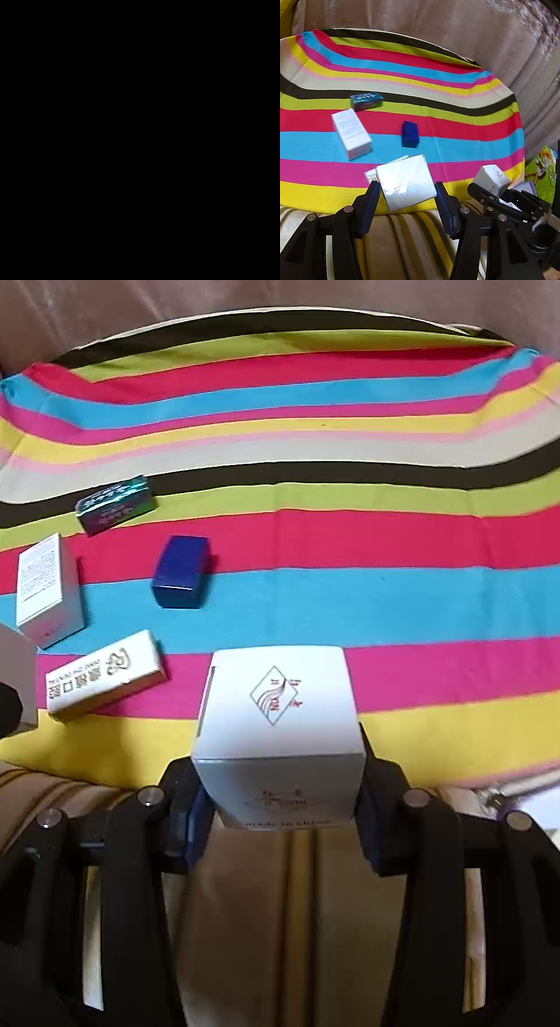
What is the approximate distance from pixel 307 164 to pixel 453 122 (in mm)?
361

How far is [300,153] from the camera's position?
160mm

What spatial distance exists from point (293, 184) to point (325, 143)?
0.310ft

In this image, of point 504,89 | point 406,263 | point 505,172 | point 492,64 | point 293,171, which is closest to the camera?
point 406,263

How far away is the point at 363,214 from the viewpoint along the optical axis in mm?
67

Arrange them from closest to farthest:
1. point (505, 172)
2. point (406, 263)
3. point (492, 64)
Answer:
point (406, 263)
point (505, 172)
point (492, 64)

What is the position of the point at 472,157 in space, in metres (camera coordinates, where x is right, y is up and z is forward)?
(0.132, -0.040, 0.313)

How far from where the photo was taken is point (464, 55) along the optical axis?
0.576 meters

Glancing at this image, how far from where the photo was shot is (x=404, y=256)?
9.3 cm

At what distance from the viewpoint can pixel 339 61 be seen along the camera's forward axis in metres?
0.370

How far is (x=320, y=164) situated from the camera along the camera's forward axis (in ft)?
0.548

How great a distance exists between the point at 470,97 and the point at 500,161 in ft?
0.979

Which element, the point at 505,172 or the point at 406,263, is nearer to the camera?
the point at 406,263

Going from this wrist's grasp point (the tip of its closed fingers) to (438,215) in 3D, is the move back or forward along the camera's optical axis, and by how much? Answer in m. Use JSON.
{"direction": "forward", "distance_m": 0.040}

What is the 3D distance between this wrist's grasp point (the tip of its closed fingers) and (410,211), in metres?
0.086

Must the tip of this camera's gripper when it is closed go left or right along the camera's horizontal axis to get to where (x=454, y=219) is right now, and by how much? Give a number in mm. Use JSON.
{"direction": "right", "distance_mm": 36}

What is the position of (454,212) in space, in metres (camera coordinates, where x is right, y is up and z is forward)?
(0.023, -0.045, 0.073)

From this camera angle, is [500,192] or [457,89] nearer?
[500,192]

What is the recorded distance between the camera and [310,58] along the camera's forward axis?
26.1 cm

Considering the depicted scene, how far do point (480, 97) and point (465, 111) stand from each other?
137 mm

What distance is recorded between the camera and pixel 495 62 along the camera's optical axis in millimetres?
522

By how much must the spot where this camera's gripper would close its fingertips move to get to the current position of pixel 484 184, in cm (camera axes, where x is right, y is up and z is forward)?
(10.1, -1.2, 2.7)

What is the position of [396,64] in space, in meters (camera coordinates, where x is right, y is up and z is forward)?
(-0.089, 0.315, 0.487)

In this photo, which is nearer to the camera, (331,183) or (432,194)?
(432,194)

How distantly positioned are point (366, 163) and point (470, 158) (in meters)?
0.236

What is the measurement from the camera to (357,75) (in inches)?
14.52

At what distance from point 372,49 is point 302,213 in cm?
59.5
